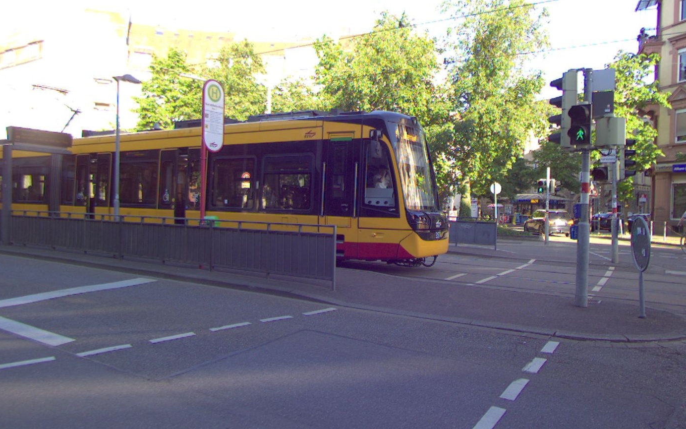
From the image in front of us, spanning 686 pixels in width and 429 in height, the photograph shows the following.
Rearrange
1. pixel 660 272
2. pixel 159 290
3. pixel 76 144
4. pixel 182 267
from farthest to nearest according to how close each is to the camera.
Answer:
pixel 76 144 → pixel 660 272 → pixel 182 267 → pixel 159 290

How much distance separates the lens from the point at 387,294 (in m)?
7.36

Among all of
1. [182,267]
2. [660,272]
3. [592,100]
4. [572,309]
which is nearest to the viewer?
[572,309]

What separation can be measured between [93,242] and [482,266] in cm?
897

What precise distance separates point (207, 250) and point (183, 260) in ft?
3.44

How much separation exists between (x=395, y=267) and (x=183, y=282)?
452 centimetres

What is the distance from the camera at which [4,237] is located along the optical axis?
13.6m

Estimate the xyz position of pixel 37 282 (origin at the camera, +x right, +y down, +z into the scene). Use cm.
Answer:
(-500, 107, 815)

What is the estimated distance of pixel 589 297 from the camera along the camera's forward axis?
23.4ft

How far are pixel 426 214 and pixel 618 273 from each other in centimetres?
461

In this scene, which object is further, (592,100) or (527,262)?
(527,262)

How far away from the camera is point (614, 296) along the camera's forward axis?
7.29 m

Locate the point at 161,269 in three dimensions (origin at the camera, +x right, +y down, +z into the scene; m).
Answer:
(-3.41, 0.99, 9.30)

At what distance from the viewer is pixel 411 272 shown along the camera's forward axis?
10026 millimetres

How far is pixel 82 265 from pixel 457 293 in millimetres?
7525

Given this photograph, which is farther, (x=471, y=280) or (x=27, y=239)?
(x=27, y=239)

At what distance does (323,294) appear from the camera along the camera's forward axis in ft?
24.2

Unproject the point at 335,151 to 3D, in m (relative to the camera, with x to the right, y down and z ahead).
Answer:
(-0.16, -1.35, 10.85)

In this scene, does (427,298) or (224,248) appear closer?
(427,298)

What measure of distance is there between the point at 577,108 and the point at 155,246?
8.25 metres

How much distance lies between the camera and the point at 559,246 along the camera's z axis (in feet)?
56.9

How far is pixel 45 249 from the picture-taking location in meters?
11.6

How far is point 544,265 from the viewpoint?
1177cm
